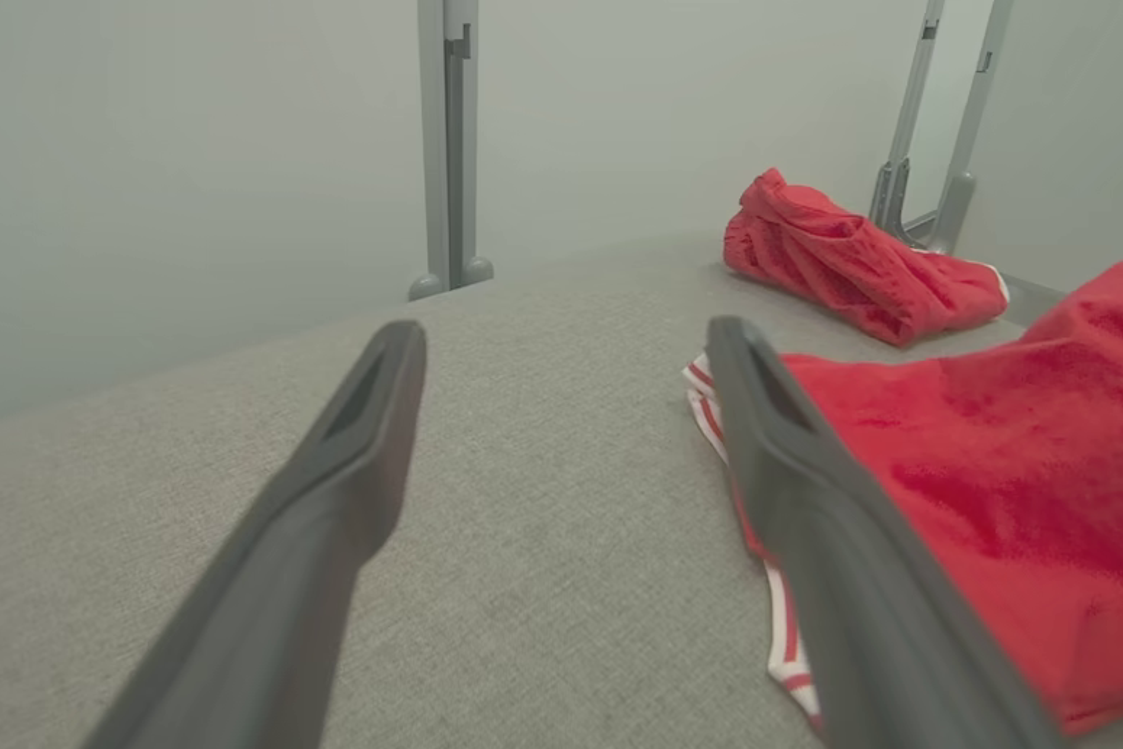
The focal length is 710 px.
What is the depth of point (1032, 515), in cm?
23.5
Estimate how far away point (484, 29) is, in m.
0.737
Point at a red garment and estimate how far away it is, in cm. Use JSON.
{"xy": [909, 294], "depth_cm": 40.9}
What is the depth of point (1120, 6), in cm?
97.7
